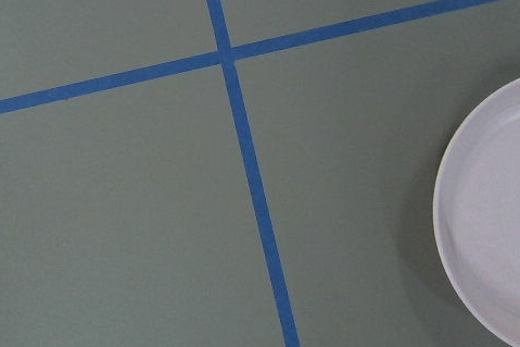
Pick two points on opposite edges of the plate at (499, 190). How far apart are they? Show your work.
True span ~ 16.7 cm
Edge pixels: (499, 89), (499, 337)
Span in the image = 337 - 89 = 248 px
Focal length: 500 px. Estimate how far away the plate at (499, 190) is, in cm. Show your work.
Depth = focal length * true span / span in the image = 500 * 16.7 / 248 = 33.7 cm
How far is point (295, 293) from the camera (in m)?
0.370
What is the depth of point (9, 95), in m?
0.382
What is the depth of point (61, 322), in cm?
37.3
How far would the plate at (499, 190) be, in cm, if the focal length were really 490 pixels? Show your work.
Depth = focal length * true span / span in the image = 490 * 16.7 / 248 = 33.0 cm
